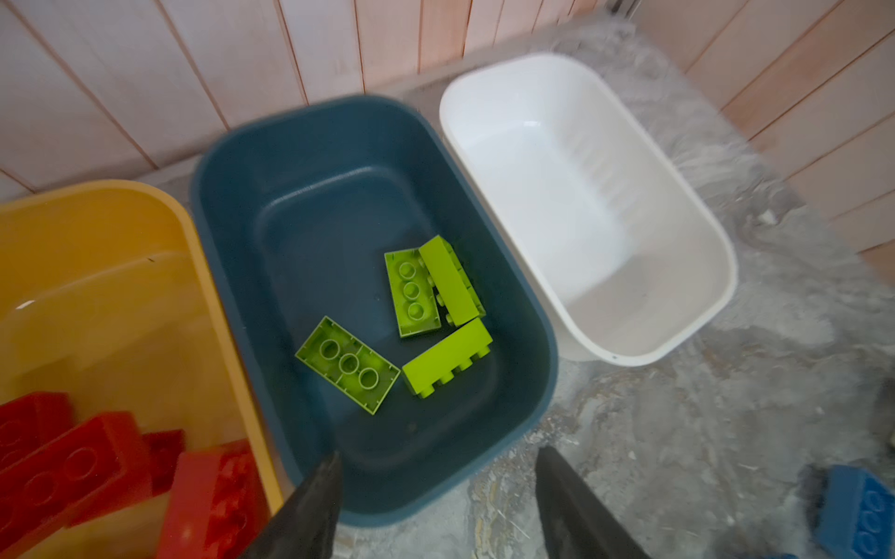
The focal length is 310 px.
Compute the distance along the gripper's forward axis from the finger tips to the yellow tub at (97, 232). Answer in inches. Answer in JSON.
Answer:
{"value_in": 5.0}
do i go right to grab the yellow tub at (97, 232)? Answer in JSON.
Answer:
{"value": false}
